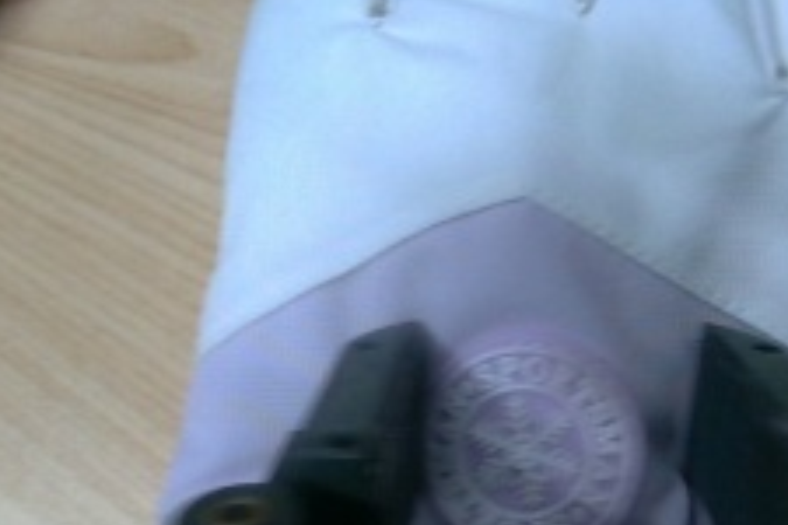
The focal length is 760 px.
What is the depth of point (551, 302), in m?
0.096
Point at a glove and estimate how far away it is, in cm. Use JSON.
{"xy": [569, 162], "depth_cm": 9.7}
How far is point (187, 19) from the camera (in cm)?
17.0
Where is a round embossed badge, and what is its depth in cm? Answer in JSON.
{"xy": [537, 425], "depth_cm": 9.3}
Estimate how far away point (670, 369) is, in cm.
9.8
